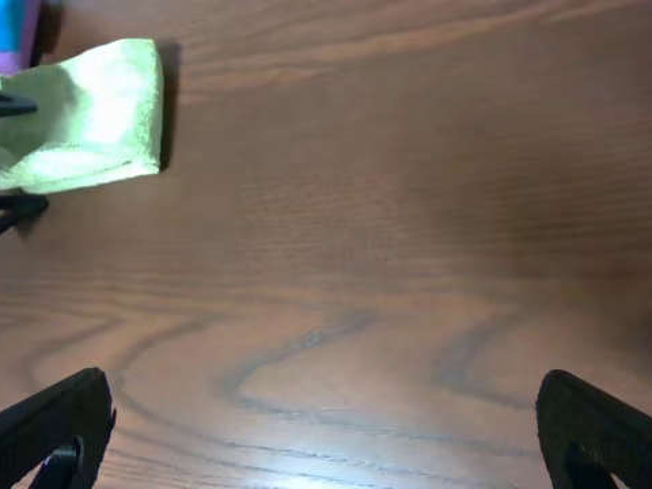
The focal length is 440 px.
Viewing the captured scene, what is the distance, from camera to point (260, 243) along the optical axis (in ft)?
0.99

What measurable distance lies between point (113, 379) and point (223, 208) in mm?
147

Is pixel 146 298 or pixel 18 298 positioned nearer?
pixel 146 298

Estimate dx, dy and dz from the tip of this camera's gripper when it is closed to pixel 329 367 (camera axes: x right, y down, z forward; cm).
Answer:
(0.4, 3.8, 16.6)

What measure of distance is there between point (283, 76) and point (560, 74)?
7.43 inches

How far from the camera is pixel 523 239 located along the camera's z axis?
0.24m

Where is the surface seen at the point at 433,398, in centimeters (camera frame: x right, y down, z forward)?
(5.8, 8.3, 23.7)

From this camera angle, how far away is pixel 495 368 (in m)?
0.23

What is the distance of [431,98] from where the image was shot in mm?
286

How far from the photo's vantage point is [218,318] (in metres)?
0.30

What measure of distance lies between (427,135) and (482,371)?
0.476ft

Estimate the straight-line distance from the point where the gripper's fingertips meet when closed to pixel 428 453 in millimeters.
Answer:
164

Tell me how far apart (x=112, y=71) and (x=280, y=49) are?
14.3cm

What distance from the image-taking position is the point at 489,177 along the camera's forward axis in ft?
0.85

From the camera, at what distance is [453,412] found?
0.761 ft

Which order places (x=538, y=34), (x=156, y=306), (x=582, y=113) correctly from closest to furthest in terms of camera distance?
1. (x=582, y=113)
2. (x=538, y=34)
3. (x=156, y=306)

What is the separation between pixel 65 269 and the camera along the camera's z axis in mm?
360

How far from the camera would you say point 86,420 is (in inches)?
3.41

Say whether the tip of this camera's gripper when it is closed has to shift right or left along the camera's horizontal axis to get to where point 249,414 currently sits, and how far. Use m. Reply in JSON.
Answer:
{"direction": "left", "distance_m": 0.045}

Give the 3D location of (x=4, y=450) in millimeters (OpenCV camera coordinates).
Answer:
(-49, 31, 65)

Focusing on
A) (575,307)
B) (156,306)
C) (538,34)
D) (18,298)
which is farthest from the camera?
(18,298)

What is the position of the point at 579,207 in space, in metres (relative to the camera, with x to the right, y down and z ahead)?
(0.136, -0.020, 0.238)

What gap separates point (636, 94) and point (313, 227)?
19.9 cm

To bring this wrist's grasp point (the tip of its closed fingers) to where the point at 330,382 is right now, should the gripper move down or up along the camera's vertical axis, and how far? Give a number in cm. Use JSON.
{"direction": "down", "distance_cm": 4.6}

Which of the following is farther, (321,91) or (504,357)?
(321,91)

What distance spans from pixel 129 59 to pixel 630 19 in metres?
0.35

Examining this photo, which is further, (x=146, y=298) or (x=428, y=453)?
(x=146, y=298)
